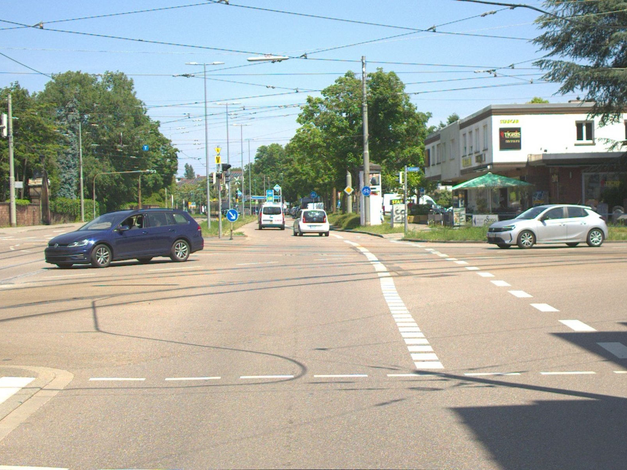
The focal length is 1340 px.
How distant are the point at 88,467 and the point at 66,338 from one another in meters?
7.69

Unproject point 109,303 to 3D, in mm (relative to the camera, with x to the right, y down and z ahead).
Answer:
(-3163, 1062, 20829)

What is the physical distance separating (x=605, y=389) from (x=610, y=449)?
8.45ft

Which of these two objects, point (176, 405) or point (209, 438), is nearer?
point (209, 438)

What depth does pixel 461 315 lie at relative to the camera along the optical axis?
18261 mm

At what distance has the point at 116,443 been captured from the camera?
890cm

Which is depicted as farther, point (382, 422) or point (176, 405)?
point (176, 405)

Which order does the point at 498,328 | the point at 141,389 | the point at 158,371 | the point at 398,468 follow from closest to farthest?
the point at 398,468 < the point at 141,389 < the point at 158,371 < the point at 498,328

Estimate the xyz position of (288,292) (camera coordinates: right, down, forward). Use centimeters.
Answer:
(-43, 100, 2327)

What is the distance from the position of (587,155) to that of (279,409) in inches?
2520

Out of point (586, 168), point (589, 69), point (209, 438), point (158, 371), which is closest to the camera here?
point (209, 438)

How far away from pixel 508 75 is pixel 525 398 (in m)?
30.3

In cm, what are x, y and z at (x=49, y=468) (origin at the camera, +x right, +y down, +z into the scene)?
(-156, 137, 794)

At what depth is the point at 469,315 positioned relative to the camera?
1823 centimetres

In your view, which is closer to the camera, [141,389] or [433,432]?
[433,432]

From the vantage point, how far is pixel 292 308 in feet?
64.9

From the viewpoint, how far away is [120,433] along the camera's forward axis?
30.8 feet

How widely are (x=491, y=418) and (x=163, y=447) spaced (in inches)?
95.7

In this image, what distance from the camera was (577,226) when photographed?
43.8 meters

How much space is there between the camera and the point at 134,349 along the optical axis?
14.4 meters

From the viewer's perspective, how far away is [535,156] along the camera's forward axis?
76.5 m

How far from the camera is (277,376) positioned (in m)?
12.0

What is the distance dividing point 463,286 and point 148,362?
11.8 meters
